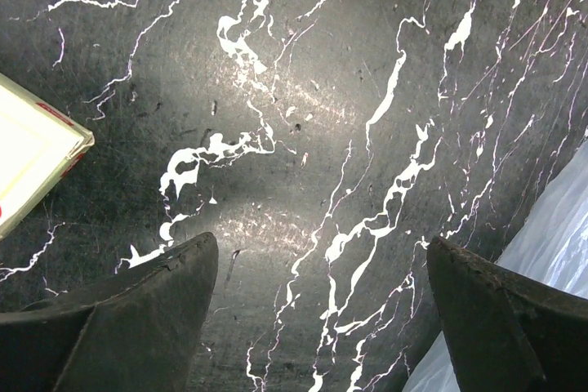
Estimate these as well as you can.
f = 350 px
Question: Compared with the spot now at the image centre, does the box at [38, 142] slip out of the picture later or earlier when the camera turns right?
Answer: earlier

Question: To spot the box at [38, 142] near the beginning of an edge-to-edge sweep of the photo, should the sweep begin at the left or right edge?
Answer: left

